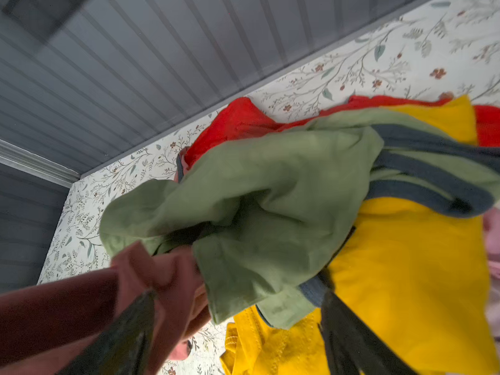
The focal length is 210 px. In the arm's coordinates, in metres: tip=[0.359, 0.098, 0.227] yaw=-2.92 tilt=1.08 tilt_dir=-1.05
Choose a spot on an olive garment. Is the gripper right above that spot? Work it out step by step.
Olive garment: at (257, 194)
Where the gripper would land: (297, 308)
Offset right in the picture ~ -0.008 m
Offset up in the picture ~ 0.078 m
Picture right, in the arm's axes = (cos(yaw), sin(yaw)) = (cos(-2.92), sin(-2.92)) = (-0.976, -0.220)
Picture up, in the arm's axes = (-sin(yaw), cos(yaw)) = (0.220, -0.976)
Move = offset right * picture right + offset up * picture up = -0.008 * (-0.976, -0.220) + 0.078 * (0.220, -0.976) = (0.025, -0.074) m
Target = tip + move = (0.359, 0.098) + (0.025, -0.074) = (0.384, 0.024) m
Distance to move = sqrt(0.025**2 + (-0.074)**2) = 0.078 m
Lined up (within 0.02 m)? 0.078 >= 0.02, so no
